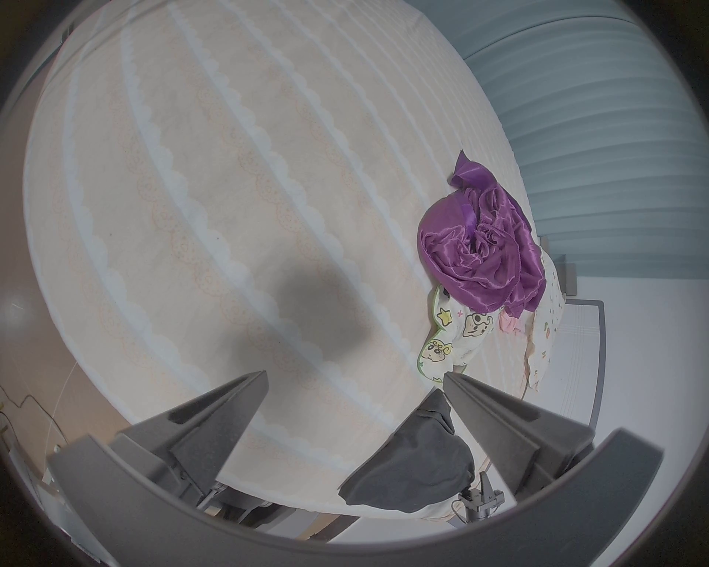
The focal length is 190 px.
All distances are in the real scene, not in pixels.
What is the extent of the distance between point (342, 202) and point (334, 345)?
13.3 cm

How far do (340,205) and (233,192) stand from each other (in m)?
0.093

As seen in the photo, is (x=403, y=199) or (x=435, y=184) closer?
(x=403, y=199)

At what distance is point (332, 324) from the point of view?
169 millimetres

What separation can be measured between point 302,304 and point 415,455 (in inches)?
10.12

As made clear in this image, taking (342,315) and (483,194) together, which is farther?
(483,194)

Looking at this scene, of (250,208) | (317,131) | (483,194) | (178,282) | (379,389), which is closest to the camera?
(178,282)

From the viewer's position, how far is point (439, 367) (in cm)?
24.2

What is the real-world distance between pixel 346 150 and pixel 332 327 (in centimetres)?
17.7

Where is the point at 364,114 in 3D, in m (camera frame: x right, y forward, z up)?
(0.014, 0.183, 0.203)

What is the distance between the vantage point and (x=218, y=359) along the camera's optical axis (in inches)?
4.64

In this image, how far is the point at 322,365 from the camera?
0.164 m

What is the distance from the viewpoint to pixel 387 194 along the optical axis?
0.202 m

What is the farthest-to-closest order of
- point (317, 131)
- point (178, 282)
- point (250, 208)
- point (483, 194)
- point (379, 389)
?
point (483, 194) → point (379, 389) → point (317, 131) → point (250, 208) → point (178, 282)

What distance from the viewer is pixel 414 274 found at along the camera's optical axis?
8.88 inches

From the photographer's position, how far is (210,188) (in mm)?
112

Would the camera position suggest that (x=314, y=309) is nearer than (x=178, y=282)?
No

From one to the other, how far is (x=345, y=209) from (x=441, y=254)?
0.408ft

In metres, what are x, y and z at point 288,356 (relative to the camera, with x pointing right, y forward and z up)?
(-0.053, 0.148, -0.060)

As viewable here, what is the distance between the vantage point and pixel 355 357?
18.3 centimetres

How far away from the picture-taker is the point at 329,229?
0.545ft

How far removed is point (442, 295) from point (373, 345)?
11.1 centimetres

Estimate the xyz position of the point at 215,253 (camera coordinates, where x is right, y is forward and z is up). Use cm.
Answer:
(-9.8, 11.8, 2.1)
